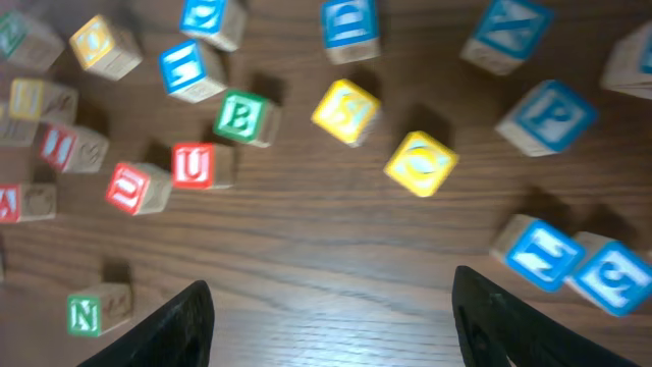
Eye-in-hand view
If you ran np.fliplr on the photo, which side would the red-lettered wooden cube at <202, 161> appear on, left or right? right
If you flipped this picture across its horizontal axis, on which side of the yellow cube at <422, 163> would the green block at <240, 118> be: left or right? left
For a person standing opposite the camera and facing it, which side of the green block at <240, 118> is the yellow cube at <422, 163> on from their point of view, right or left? left
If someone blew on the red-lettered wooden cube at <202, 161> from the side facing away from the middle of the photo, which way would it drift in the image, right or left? right
